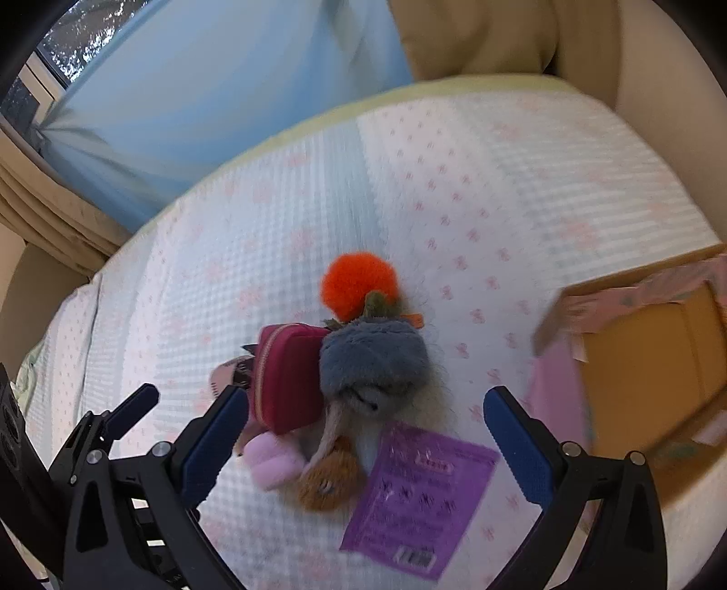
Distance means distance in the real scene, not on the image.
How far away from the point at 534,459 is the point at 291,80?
874mm

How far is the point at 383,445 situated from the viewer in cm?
23.1

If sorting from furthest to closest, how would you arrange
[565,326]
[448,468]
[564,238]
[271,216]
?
1. [271,216]
2. [564,238]
3. [448,468]
4. [565,326]

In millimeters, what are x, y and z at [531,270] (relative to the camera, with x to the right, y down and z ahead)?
(167, -39, 241)

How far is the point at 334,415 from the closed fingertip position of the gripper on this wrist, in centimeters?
11.7

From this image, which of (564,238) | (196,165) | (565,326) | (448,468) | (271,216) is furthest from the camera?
(196,165)

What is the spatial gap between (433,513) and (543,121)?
542 millimetres

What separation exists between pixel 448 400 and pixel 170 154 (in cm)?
102.3

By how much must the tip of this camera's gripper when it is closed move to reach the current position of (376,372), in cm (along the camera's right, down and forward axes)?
(0.8, 0.7, 5.9)

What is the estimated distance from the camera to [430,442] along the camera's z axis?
0.219m

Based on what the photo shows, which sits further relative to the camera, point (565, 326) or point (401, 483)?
point (401, 483)

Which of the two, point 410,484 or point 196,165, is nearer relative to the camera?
point 410,484

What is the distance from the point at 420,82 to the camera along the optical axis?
47.5 centimetres

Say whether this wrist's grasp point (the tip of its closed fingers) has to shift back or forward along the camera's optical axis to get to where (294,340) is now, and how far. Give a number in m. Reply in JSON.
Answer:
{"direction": "forward", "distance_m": 0.087}

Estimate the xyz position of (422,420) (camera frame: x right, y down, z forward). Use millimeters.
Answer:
(51, 98, 230)

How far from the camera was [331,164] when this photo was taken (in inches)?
15.71

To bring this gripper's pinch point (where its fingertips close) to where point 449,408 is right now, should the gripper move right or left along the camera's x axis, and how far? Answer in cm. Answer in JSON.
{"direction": "right", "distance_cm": 7.4}

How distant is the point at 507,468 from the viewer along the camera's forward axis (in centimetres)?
18.7

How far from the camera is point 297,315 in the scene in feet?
1.026

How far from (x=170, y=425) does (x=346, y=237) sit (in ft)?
1.244

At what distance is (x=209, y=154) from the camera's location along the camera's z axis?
0.702 meters

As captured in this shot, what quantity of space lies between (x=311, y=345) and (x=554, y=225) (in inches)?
11.11

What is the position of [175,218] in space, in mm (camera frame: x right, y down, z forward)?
(-459, -221, 538)

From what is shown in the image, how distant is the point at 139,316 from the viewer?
454 millimetres

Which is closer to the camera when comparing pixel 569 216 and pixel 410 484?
pixel 410 484

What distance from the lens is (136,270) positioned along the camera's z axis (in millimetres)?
542

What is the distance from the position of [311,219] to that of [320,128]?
0.257 m
